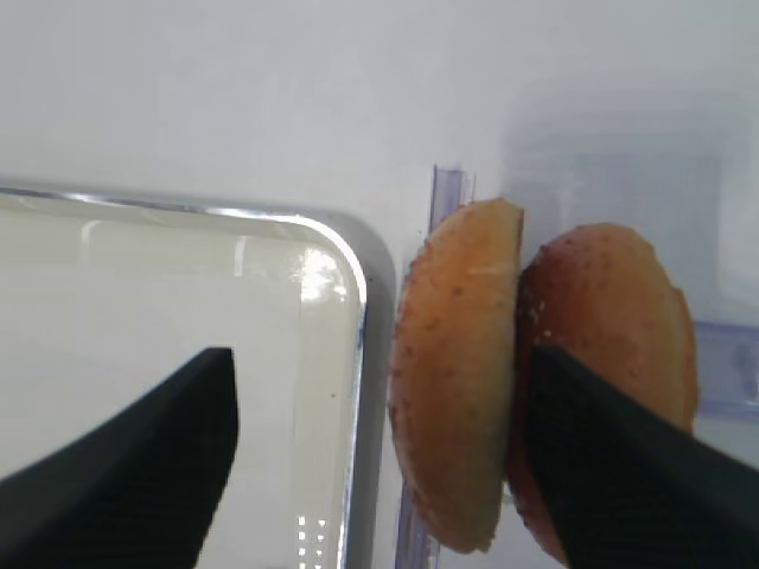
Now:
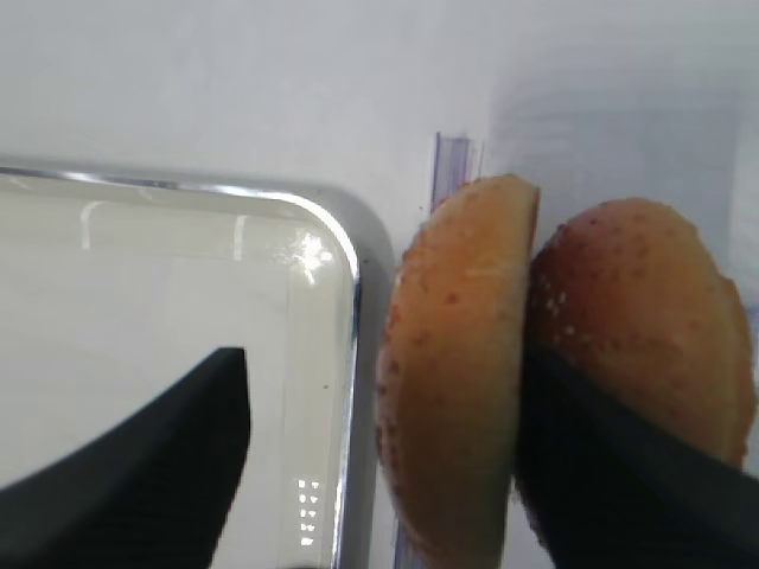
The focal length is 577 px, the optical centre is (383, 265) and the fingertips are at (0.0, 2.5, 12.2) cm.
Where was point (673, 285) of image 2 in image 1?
[630, 293]
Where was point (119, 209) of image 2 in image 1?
[121, 227]
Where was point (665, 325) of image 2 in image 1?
[624, 326]
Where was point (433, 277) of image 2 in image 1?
[441, 276]
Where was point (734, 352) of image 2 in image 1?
[681, 348]
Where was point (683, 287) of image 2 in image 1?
[639, 294]
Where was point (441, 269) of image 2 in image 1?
[447, 269]
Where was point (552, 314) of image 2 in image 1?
[533, 320]
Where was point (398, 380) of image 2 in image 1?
[412, 362]
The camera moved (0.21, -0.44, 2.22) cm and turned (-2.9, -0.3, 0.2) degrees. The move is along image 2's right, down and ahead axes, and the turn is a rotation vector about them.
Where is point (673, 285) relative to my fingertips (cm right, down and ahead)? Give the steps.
In image 1: (630, 293)
Lens distortion: small
Corrected for the turn = (630, 293) rotated by (2.9, 0.3, -0.2) degrees = (633, 263)
Parallax in x = 633 - 673 = -40 px
Pixels from centre = 633 - 383 = 250 px
Depth = (focal length · move right - pixels from centre · move ahead) / parallax = (577 · 0.21 - 250 · 2.22) / (-40) = (121.17 - 555) / (-40) = -433.83 / (-40) = 10.8 cm
Right of the camera = (x - centre x) · depth / focal length = (673 - 383) · 10.8 / 577 = 5.4 cm
Down from the camera = (y - centre y) · depth / focal length = (285 - 265) · 10.8 / 577 = 0.4 cm
Offset = (right, down, depth) - fingertips = (5.4, 0.4, 10.8) - (0.0, 2.5, 12.2) = (5.4, -2.1, -1.4) cm
Between the fingers? no
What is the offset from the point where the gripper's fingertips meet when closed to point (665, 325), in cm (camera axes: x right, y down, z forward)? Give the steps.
In image 1: (624, 326)
Lens distortion: small
Corrected for the turn = (624, 326) rotated by (2.9, 0.3, -0.2) degrees = (627, 296)
Parallax in x = 627 - 665 = -38 px
Pixels from centre = 627 - 383 = 244 px
Depth = (focal length · move right - pixels from centre · move ahead) / parallax = (577 · 0.21 - 244 · 2.22) / (-38) = (121.17 - 541.68) / (-38) = -420.51 / (-38) = 11.1 cm
Right of the camera = (x - centre x) · depth / focal length = (665 - 383) · 11.1 / 577 = 5.4 cm
Down from the camera = (y - centre y) · depth / focal length = (325 - 265) · 11.1 / 577 = 1.2 cm
Offset = (right, down, depth) - fingertips = (5.4, 1.2, 11.1) - (0.0, 2.5, 12.2) = (5.4, -1.3, -1.1) cm
Between the fingers? no
